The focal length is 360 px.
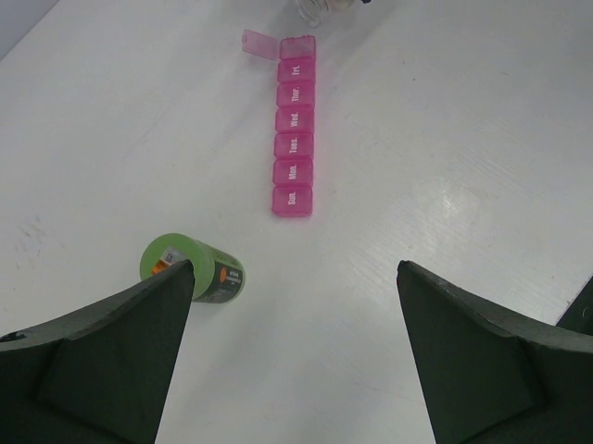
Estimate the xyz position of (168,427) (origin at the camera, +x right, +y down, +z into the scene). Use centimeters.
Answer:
(-12.3, 18.9, 33.9)

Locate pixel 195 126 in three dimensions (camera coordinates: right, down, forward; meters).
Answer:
(-0.116, -0.115, 0.410)

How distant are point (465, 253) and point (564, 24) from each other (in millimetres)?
262

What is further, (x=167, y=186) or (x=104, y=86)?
(x=104, y=86)

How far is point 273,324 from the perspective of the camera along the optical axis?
0.345 meters

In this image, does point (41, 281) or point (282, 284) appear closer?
point (282, 284)

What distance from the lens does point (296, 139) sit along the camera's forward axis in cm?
36.2

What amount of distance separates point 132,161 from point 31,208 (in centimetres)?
13.3

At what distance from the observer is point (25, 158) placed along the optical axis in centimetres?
43.9

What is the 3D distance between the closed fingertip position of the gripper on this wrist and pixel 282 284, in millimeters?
207

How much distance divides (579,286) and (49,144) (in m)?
0.581

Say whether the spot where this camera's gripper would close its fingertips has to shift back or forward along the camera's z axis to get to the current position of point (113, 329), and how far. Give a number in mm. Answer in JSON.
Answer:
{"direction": "back", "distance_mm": 63}

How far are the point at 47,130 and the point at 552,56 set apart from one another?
0.573 meters

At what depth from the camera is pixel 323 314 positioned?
33.9 cm

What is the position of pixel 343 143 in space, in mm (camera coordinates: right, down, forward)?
(46, -87, 376)

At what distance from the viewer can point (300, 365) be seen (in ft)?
1.091

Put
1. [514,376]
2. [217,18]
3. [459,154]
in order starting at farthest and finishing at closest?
1. [217,18]
2. [459,154]
3. [514,376]

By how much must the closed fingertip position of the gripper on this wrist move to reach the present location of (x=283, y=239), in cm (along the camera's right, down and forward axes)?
(-1.3, -0.6, 21.3)

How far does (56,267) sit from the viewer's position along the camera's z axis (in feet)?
1.302

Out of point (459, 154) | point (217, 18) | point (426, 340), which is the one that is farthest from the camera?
point (217, 18)

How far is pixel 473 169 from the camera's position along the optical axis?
1.143ft

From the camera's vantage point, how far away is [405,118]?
371 mm

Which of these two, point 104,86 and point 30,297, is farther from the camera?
point 104,86

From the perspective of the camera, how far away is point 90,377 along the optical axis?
3.05 inches

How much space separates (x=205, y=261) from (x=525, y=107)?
33.7cm

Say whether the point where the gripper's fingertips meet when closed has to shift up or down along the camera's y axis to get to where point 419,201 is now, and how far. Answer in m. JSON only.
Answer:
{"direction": "up", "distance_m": 0.043}

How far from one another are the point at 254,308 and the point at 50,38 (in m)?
0.456
